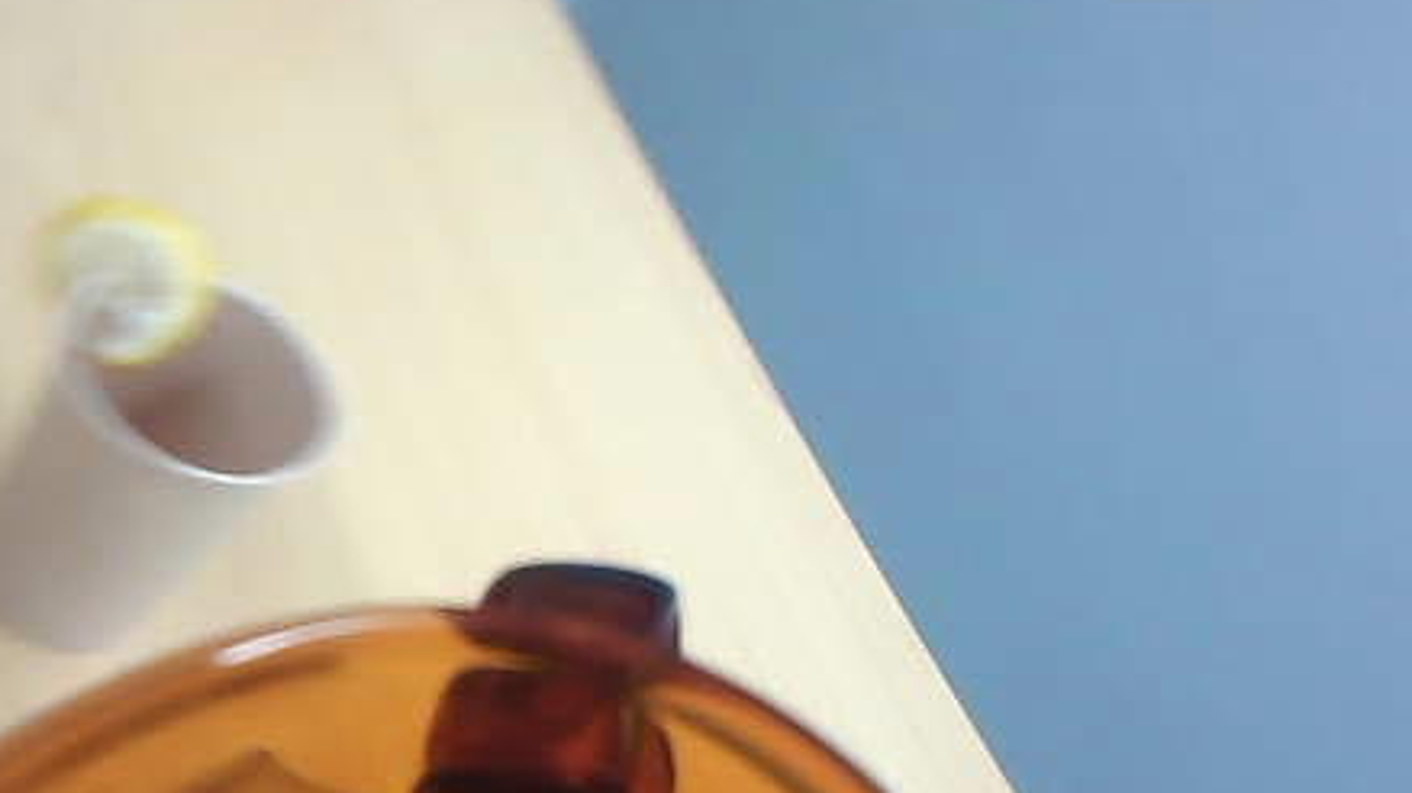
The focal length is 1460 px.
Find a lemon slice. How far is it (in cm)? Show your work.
Location: (130, 262)
Edges: (96, 197), (172, 350)
Apparent span = sqrt((172 - 96)**2 + (350 - 197)**2) = 171 px
Real span ~ 4.3 cm
Depth = focal length * real span / apparent span = 1460 * 4.3 / 171 = 36.7 cm
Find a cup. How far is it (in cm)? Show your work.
Location: (137, 465)
Edges: (53, 370), (211, 549)
Apparent span = sqrt((211 - 53)**2 + (549 - 370)**2) = 239 px
Real span ~ 6.2 cm
Depth = focal length * real span / apparent span = 1460 * 6.2 / 239 = 37.9 cm
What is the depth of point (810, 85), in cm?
216.7
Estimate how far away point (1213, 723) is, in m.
1.654
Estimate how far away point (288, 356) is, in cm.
40.8
